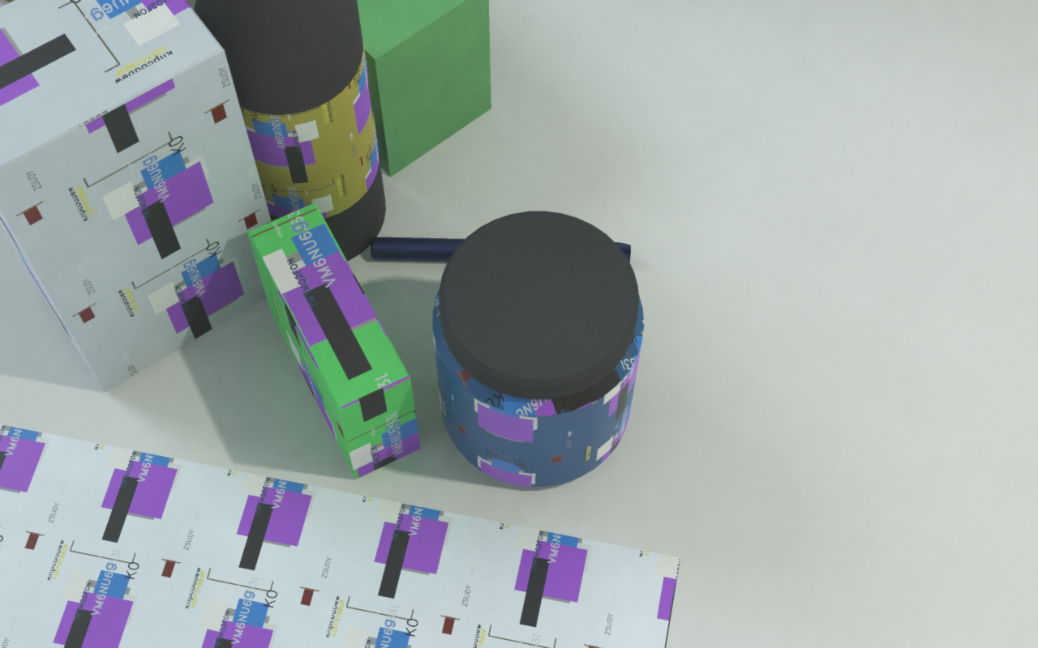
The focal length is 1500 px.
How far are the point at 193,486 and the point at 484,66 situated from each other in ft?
0.728

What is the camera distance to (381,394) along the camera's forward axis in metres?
0.558

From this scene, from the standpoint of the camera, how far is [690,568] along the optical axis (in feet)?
1.957

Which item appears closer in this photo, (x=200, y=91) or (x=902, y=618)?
(x=200, y=91)

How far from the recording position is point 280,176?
0.594 metres

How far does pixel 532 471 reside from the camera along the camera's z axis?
1.938 ft

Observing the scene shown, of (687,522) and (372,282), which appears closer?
(687,522)

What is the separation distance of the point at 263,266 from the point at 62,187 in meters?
0.096

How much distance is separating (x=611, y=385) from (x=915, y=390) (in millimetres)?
158

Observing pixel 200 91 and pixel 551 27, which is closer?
pixel 200 91

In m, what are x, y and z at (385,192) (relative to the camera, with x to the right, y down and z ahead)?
(-0.060, -0.059, 0.677)

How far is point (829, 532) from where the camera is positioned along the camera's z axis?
604mm

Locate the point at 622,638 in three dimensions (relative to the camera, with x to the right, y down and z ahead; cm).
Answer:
(4.0, 12.2, 58.3)

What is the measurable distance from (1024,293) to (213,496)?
356 millimetres

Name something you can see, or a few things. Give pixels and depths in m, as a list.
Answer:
- jar (537,347): 0.534 m

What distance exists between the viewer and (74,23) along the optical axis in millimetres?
513

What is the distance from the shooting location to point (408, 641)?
58.2cm

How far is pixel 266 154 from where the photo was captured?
22.91 inches
